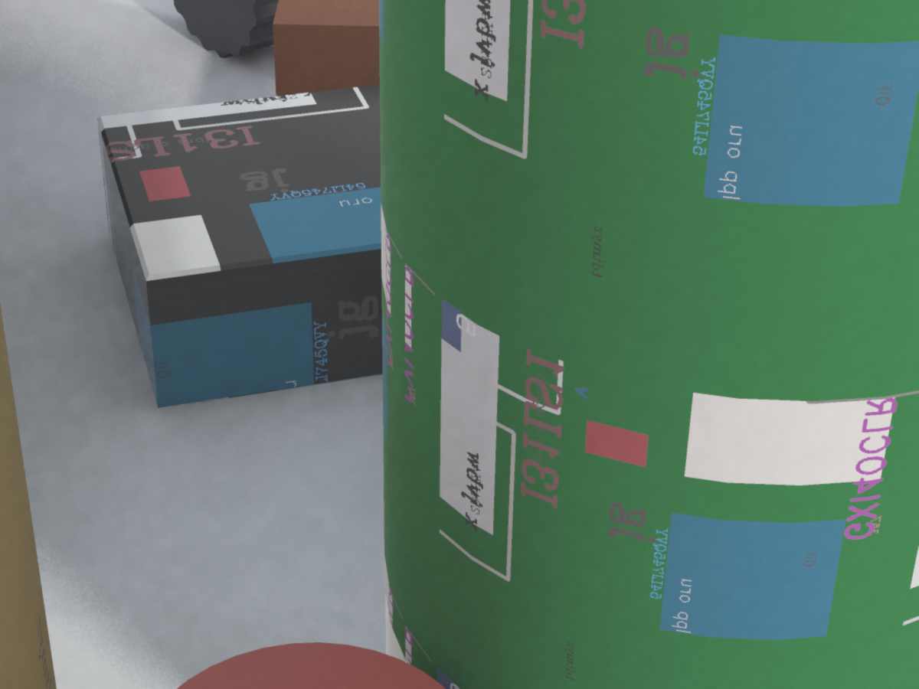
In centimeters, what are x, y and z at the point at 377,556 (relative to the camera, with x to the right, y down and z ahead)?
(-1.5, 3.8, 32.1)

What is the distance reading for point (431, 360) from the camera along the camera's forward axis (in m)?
0.208

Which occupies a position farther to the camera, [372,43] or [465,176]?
[372,43]

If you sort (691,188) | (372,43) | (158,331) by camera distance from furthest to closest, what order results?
(372,43)
(158,331)
(691,188)

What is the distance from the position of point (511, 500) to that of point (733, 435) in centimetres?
3.0

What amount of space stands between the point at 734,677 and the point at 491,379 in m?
0.045

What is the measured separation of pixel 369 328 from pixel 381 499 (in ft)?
0.138

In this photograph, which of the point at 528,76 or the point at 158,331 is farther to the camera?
the point at 158,331

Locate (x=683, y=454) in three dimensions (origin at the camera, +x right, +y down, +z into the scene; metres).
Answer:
(0.024, 0.012, 0.191)

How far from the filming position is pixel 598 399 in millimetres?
191

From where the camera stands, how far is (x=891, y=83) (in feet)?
0.546

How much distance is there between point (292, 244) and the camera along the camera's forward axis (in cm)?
35.2

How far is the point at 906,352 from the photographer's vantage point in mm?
184

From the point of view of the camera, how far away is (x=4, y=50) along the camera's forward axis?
50.3 centimetres

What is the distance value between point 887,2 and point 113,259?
272 mm

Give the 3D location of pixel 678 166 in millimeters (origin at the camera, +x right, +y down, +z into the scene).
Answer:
(21, -17, 173)

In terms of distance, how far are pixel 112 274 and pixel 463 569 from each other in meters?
0.205

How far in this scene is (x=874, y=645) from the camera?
0.207 meters

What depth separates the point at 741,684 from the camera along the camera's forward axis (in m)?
0.207

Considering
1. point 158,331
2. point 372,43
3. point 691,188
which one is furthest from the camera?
point 372,43

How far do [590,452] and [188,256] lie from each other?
0.169m

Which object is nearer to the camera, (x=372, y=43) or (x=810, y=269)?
(x=810, y=269)

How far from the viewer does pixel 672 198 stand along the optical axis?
6.89 inches
